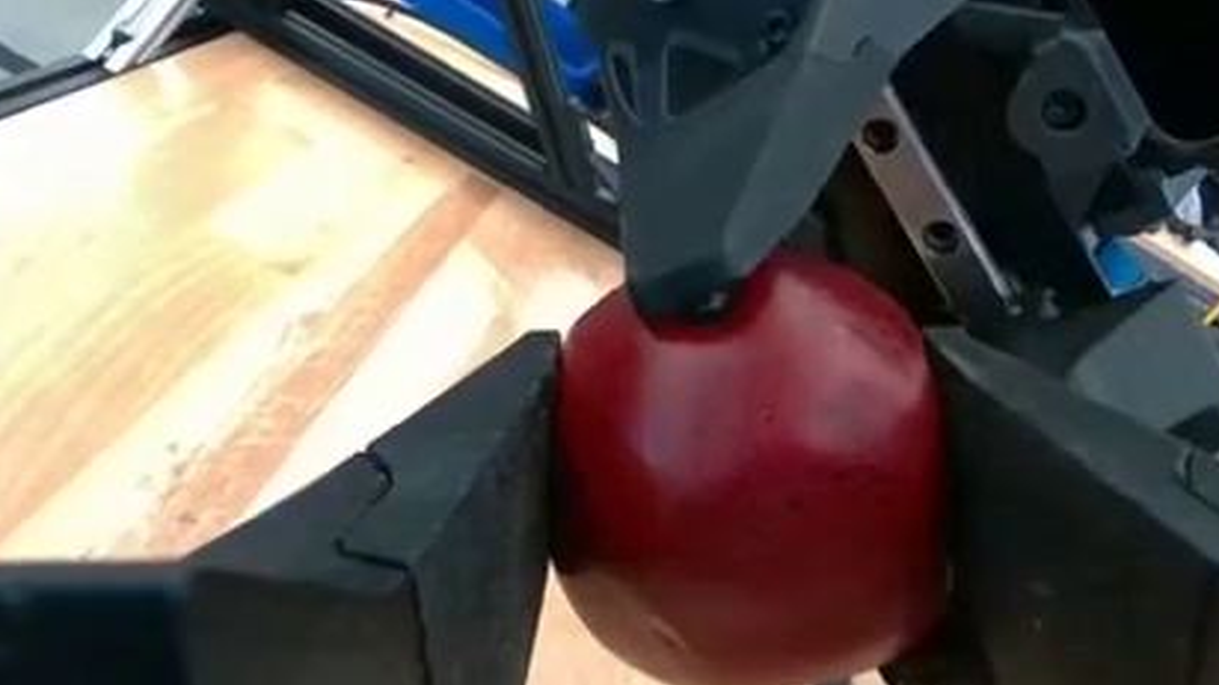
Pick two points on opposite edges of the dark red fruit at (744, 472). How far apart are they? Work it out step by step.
Physical size ≈ 3.7 cm
Endpoints: (559, 472), (944, 472)
Size in the image = 944 - 559 = 385 px
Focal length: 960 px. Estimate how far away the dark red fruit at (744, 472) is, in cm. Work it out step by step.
Distance = focal length · physical size / size in the image = 960 · 3.7 / 385 = 9.2 cm
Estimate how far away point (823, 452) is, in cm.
8.6
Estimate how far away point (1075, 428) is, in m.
0.077
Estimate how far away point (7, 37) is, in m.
1.926
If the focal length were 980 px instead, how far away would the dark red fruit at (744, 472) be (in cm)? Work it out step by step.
Distance = focal length · physical size / size in the image = 980 · 3.7 / 385 = 9.4 cm
